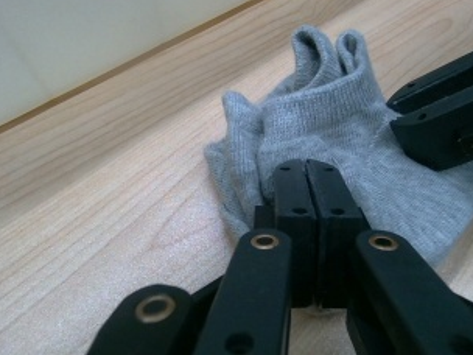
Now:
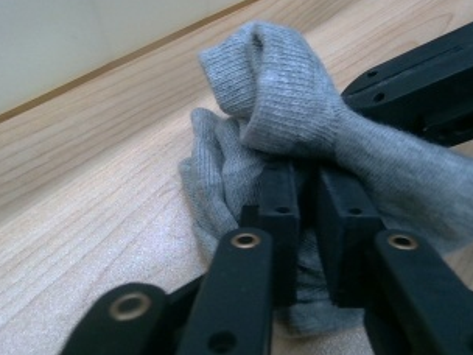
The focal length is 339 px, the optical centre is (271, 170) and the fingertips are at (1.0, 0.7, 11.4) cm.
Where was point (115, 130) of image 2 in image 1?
[170, 102]
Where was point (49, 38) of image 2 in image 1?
[113, 20]
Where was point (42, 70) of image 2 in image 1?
[107, 50]
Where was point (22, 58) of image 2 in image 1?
[91, 38]
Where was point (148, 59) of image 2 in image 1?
[195, 41]
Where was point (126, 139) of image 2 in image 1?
[180, 110]
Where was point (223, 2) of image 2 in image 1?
out of view
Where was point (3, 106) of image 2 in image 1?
[75, 82]
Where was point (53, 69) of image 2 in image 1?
[116, 48]
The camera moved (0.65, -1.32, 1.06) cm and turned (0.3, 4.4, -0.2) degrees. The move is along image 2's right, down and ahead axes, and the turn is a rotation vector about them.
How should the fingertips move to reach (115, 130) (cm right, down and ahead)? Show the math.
Same point in image 1: (170, 102)
Lens distortion: small
With the camera's turn undone = (170, 102) rotated by (-0.3, -4.4, 0.2) degrees = (141, 102)
Disparity in y = 102 - 130 = -28 px
Pixels from centre = 102 - 170 = -68 px
Depth = (focal length × move down - pixels from centre × move ahead) / disparity = (339 × (-1.32) - (-68) × 1.06) / (-28) = (-447.48 - (-72.08)) / (-28) = -375.4 / (-28) = 13.4 cm
Right of the camera = (x - centre x) × depth / focal length = (115 - 271) × 13.4 / 339 = -6.2 cm
Down from the camera = (y - centre y) × depth / focal length = (130 - 170) × 13.4 / 339 = -1.6 cm
From the fingertips = (right, down, depth) - fingertips = (-6.2, -1.6, 13.4) - (1.0, 0.7, 11.4) = (-7.2, -2.3, 2.0) cm
Would closing now pinch that exact spot? no
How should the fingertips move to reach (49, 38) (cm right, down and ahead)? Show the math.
Same point in image 1: (113, 20)
Lens distortion: small
With the camera's turn undone = (113, 20) rotated by (-0.3, -4.4, 0.2) degrees = (81, 16)
Disparity in x = 81 - 49 = 32 px
Pixels from centre = 81 - 271 = -190 px
Depth = (focal length × move right - pixels from centre × move ahead) / disparity = (339 × 0.65 - (-190) × 1.06) / 32 = (220.35 - (-201.4)) / 32 = 421.75 / 32 = 13.2 cm
Right of the camera ≈ -8.8 cm
Down from the camera ≈ -5.2 cm
From the fingertips = (right, down, depth) - fingertips = (-8.8, -5.2, 13.2) - (1.0, 0.7, 11.4) = (-9.8, -5.9, 1.8) cm
Would closing now pinch that exact spot? no
